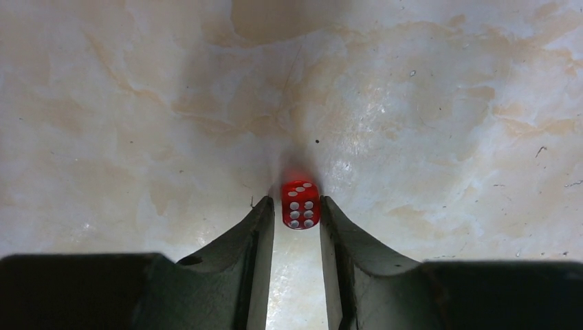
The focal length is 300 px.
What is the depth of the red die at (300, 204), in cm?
14.7
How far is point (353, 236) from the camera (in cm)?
9.4
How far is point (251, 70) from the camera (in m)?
0.124
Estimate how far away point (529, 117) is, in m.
0.144
